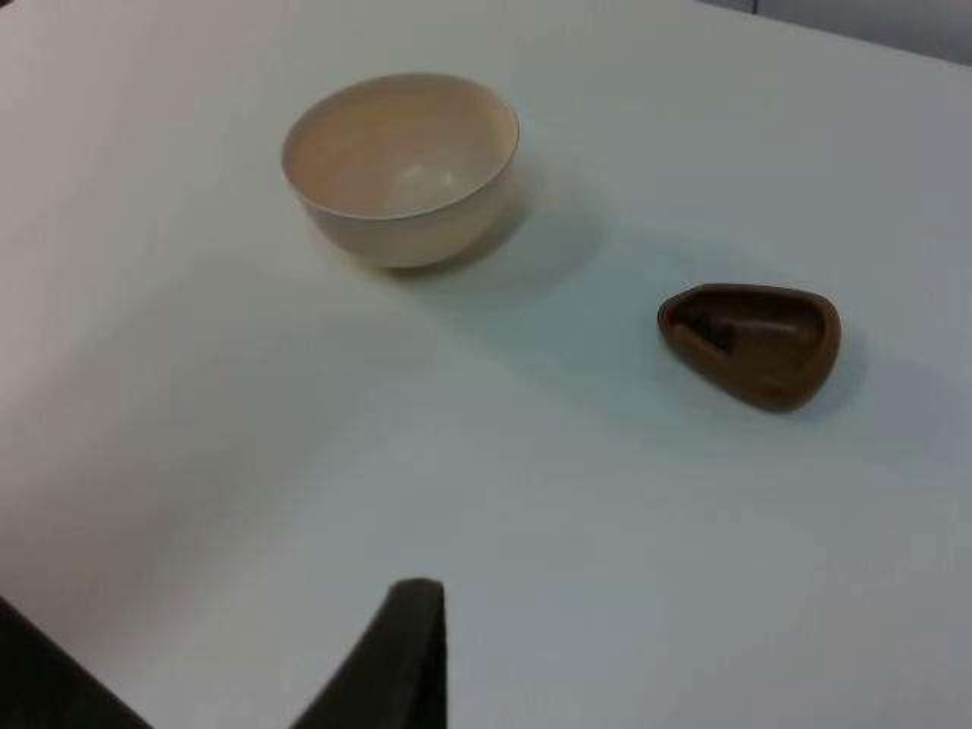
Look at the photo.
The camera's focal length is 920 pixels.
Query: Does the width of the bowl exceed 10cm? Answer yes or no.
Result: Yes
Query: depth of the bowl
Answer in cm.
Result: 63.0cm
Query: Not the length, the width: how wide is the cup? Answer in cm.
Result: 9.0cm
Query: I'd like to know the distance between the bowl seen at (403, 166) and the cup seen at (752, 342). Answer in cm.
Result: 26.7cm
